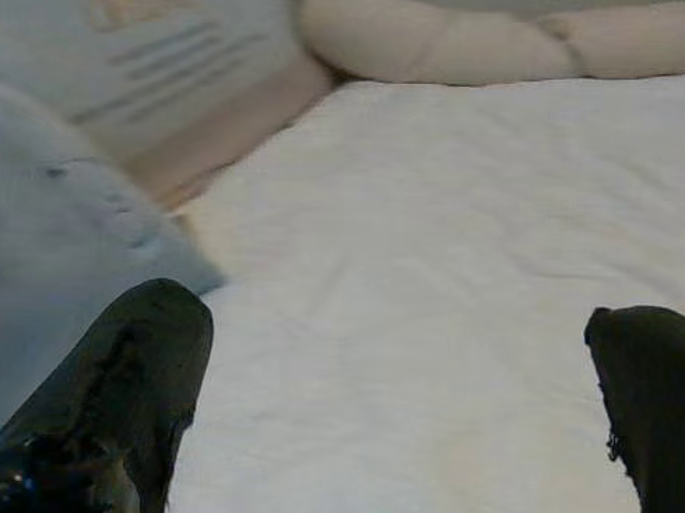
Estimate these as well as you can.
the pillow at (10,241) depth (from camera) (mm): 353
estimated depth of the surface at (668,344) (mm): 81
the surface at (462,320) depth value (mm): 436
measured distance the surface at (462,320) to the pillow at (10,241) (mm): 310
measured depth of the surface at (429,318) (mm): 443
